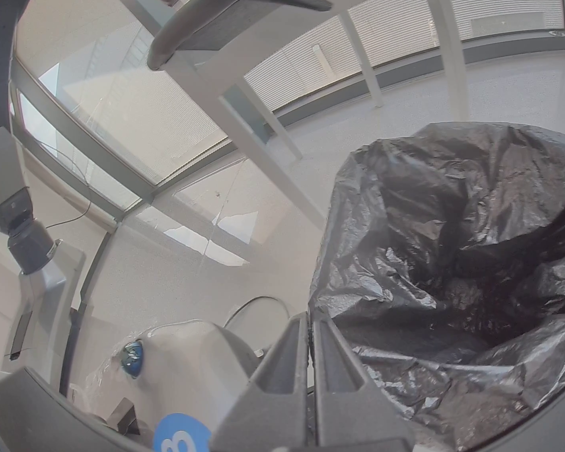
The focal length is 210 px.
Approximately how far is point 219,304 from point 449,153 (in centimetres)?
61.0

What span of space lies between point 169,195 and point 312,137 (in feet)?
3.96

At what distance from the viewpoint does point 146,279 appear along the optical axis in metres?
0.97

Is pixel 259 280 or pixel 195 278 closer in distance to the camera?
pixel 259 280

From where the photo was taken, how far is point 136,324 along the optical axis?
0.82m

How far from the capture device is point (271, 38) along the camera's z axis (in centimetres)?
17.0

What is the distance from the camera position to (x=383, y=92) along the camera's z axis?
60.1 centimetres

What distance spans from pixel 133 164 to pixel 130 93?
0.74 meters

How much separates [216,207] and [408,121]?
785 millimetres

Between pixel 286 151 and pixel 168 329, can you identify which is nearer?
pixel 168 329

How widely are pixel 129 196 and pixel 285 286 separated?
2.09 meters

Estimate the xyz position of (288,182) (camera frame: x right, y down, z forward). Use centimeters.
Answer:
(0.9, -6.7, 30.9)

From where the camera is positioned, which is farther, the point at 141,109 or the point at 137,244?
the point at 137,244

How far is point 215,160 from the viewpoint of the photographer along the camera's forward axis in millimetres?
1180

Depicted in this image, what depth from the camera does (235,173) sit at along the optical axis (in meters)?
0.93

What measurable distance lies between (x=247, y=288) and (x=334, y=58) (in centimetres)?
84.0

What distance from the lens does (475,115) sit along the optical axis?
1.103ft

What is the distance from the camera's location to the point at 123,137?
1253 millimetres

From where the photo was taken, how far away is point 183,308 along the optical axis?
664 mm

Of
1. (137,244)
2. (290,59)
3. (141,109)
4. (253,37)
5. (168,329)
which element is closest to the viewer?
(253,37)

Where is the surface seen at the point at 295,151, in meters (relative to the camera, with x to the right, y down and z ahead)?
(0.040, -0.255, 0.680)

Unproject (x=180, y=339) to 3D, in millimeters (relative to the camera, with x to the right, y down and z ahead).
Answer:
(-121, 133, 218)

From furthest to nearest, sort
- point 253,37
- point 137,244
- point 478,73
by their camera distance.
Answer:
point 137,244 → point 478,73 → point 253,37
